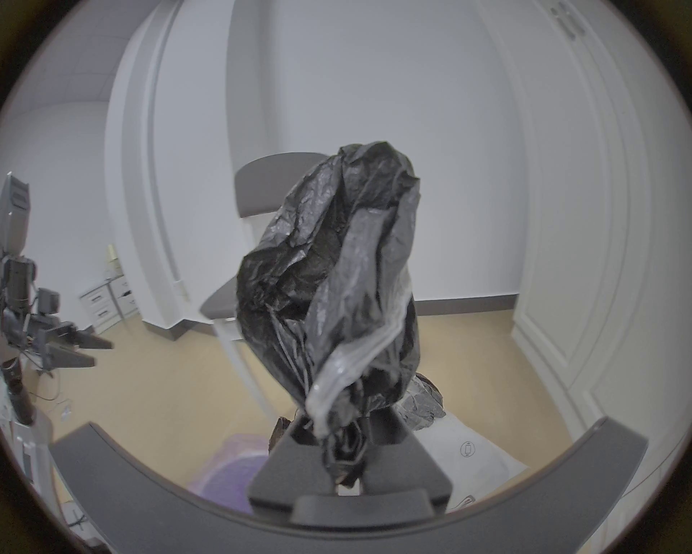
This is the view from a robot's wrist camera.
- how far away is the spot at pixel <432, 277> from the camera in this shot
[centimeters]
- 84.5 cm.
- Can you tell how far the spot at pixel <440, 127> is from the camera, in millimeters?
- 596 mm.
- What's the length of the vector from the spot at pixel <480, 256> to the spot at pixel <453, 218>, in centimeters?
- 22.7 cm.
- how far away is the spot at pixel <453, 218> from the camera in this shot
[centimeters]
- 72.7 cm.
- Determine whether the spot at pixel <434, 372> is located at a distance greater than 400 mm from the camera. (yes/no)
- Yes.
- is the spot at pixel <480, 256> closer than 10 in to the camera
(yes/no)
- No.
